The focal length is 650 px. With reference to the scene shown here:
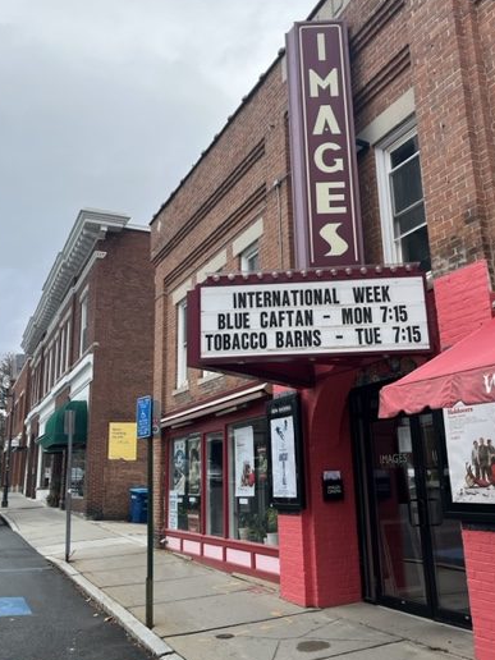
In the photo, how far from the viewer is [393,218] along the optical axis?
7.95 metres

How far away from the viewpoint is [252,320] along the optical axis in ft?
22.6

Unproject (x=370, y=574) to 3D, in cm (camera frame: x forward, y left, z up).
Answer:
(825, -154, -306)

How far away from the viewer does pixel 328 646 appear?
6.47 meters

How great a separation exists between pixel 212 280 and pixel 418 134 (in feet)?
9.17

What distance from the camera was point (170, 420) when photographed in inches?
531

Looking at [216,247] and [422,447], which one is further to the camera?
[216,247]

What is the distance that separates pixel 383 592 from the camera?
8031 mm

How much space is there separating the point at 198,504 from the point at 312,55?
8.15 metres

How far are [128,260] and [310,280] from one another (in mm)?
16844

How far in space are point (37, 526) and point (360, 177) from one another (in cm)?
1610

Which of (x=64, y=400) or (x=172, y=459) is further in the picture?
(x=64, y=400)

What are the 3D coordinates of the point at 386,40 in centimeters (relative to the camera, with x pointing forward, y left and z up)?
(794, -172, 359)

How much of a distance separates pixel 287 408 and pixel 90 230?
51.9ft

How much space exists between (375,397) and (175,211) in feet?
25.2

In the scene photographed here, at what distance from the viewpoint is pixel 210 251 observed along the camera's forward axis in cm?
1280

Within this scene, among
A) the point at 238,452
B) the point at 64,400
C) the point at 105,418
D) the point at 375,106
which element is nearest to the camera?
the point at 375,106

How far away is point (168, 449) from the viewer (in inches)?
566

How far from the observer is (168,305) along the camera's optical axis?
48.8ft

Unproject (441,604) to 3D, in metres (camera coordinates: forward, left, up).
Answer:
(7.06, -2.09, -2.94)

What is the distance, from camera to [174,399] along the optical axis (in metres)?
13.9

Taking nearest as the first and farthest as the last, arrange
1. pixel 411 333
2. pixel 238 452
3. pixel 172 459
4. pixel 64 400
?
pixel 411 333 < pixel 238 452 < pixel 172 459 < pixel 64 400

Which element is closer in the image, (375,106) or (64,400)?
(375,106)
